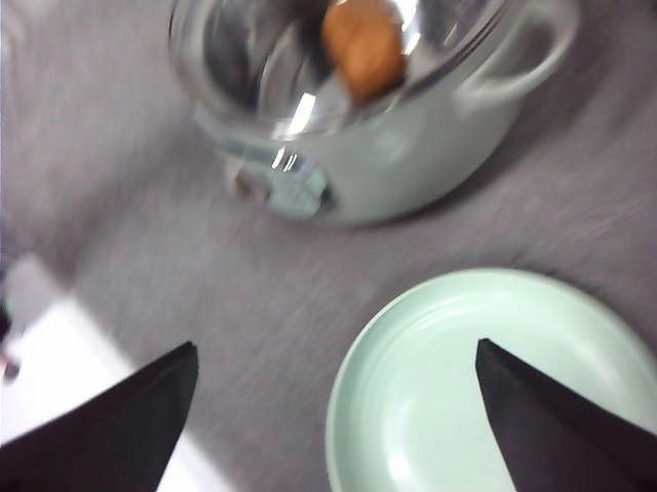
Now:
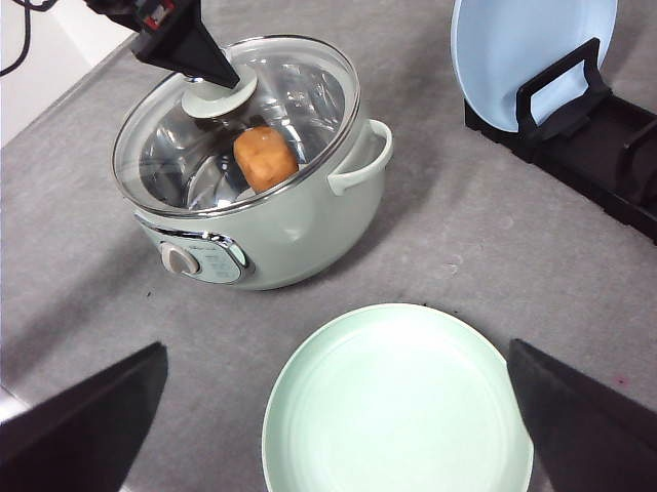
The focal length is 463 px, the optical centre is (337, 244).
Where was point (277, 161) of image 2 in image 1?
[380, 52]
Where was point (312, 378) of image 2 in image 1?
[395, 347]
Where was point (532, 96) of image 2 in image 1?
out of view
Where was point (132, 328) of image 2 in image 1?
[192, 244]
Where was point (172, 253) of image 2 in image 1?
[238, 177]
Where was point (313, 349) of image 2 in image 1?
[400, 312]
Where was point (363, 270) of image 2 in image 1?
[474, 212]
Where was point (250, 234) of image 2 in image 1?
[337, 162]
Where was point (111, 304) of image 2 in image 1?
[170, 212]
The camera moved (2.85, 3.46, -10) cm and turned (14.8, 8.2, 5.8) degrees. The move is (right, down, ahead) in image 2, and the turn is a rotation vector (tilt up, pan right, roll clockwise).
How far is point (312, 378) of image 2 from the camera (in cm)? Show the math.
Match in image 1: (395, 347)
Lens distortion: small
With the camera's turn undone = (395, 347) rotated by (-14.8, -8.2, -5.8) degrees = (348, 478)
Disparity in y = 478 − 378 = 100 px
Pixels from centre = 478 − 244 = 234 px
Depth = (focal length × move down − pixels from centre × move ahead) / disparity = (463 × 3.46 − 234 × (-10)) / 100 = (1601.98 − (-2340)) / 100 = 3941.98 / 100 = 39.4 cm
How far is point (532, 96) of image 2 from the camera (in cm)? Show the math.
Match in image 1: out of view, so can't triangulate
Depth by eye ≈ 47.9 cm
